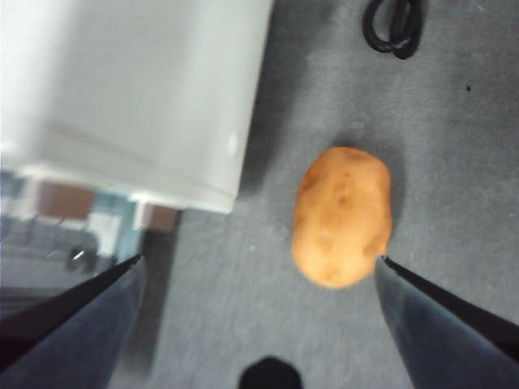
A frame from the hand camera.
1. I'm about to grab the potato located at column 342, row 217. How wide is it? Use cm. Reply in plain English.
That'd be about 6.3 centimeters.
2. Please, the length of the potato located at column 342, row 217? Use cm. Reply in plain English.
It measures roughly 9.1 centimeters.
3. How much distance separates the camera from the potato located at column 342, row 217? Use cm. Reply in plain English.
The camera is 22.6 centimeters from the potato located at column 342, row 217.
